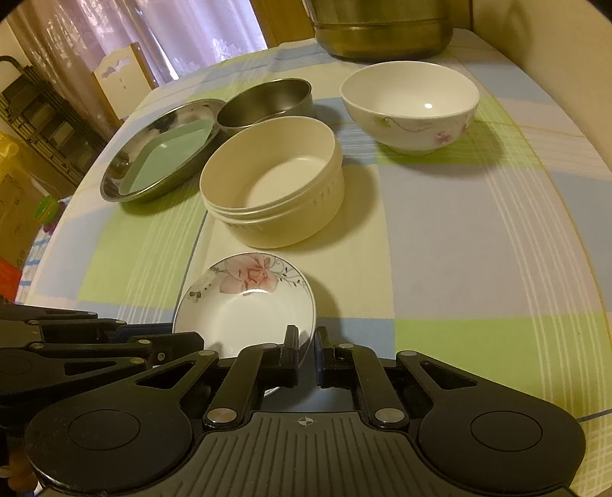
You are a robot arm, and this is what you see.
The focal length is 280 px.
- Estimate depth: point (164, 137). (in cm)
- 39.6 centimetres
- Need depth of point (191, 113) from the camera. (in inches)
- 15.0 inches
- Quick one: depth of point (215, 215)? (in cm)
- 20.6 centimetres
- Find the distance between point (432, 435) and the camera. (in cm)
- 4.7 centimetres
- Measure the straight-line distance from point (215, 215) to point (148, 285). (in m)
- 0.112 metres
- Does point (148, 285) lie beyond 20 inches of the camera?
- no
